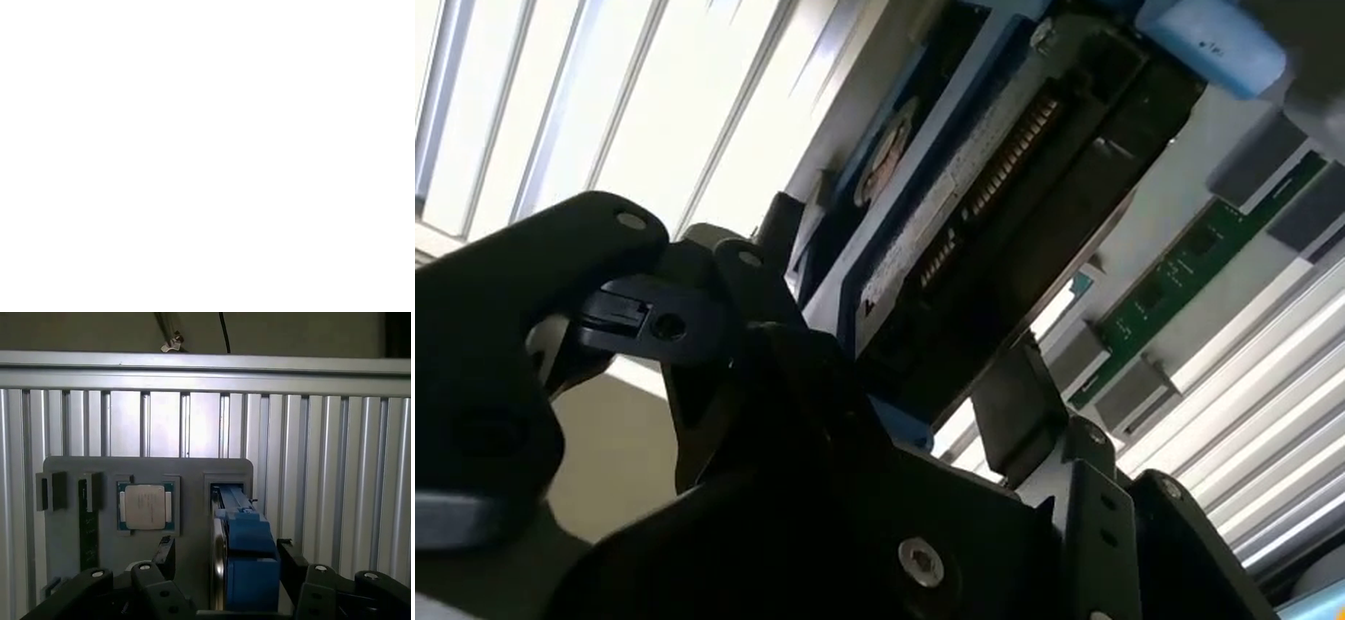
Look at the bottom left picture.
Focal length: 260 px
Question: The point at (304, 488) is how far from the camera?
Answer: 0.257 m

Question: Could you estimate how far the disk @ (145, 505) is from the camera?
Answer: 0.235 m

Question: The point at (295, 386) is how far from the camera?
Answer: 0.251 m

Question: Let me know the depth of the point at (33, 455).
Answer: 0.253 m

